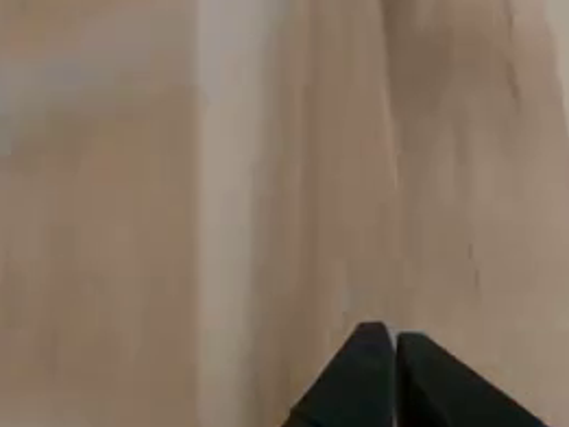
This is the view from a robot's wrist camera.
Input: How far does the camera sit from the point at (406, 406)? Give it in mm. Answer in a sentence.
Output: The camera is separated from the point at (406, 406) by 87 millimetres.
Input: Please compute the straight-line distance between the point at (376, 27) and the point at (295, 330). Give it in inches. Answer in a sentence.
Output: A straight line from the point at (376, 27) to the point at (295, 330) would be 2.9 inches long.
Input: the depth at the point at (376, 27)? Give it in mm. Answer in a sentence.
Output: The point at (376, 27) appears at a camera distance of 167 millimetres.
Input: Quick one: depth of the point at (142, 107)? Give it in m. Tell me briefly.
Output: The depth of the point at (142, 107) is 0.153 metres.
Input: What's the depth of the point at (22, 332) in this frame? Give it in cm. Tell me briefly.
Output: The point at (22, 332) sits 13.6 centimetres from the camera.
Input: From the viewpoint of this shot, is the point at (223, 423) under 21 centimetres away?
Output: Yes.
